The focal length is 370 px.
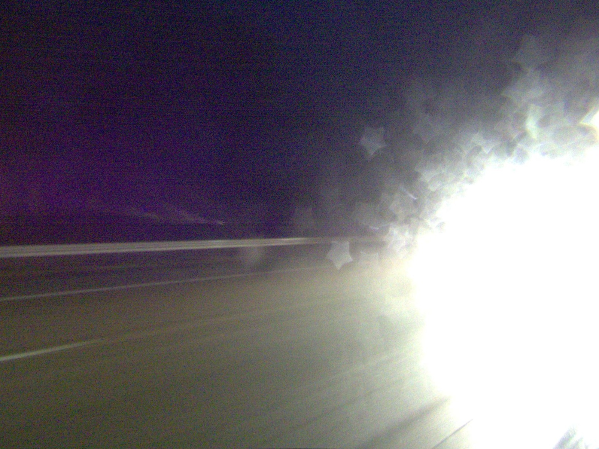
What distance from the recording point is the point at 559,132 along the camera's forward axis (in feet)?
8.00

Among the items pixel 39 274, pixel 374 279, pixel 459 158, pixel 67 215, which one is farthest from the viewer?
pixel 67 215

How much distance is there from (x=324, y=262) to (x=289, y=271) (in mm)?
2475

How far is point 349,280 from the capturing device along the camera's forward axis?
9.49 meters

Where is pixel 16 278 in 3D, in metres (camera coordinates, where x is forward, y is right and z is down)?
(10.05, -7.66, 1.42)

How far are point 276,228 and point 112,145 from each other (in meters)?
14.0

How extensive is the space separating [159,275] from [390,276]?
6142 mm

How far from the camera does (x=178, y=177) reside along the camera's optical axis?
20.6m

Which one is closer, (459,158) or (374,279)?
(459,158)

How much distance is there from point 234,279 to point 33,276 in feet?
18.7

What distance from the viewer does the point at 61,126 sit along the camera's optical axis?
667 inches

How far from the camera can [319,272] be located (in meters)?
10.6

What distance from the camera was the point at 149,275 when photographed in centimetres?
980

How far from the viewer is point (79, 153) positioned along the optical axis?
28380 mm

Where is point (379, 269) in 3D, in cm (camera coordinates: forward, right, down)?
(1169, 250, 136)

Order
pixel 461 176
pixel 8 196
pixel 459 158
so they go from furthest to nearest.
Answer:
pixel 8 196 > pixel 461 176 > pixel 459 158

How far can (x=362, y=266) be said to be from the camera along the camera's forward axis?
41.2 feet

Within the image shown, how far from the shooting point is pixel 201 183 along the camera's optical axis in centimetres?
1985

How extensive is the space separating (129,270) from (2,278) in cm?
308

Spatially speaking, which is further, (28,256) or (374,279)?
(28,256)

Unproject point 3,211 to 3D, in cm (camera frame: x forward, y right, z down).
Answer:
(1520, -1212, -49)

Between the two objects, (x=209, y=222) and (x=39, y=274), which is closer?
(x=39, y=274)

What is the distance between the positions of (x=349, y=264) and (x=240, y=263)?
4479mm
